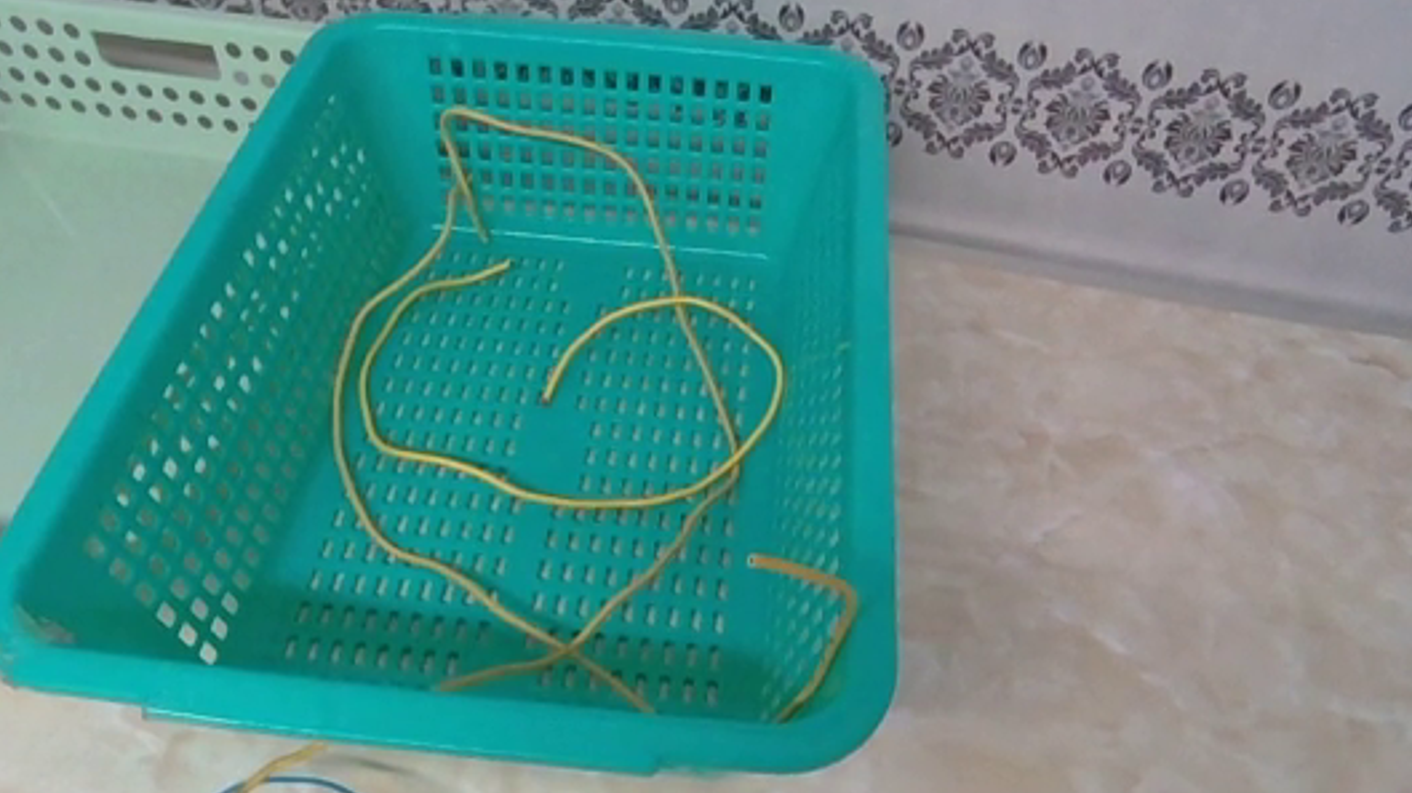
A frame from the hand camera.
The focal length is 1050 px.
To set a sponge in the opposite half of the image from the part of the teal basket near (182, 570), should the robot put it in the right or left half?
Right.
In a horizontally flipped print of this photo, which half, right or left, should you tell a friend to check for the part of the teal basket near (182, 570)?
Right.
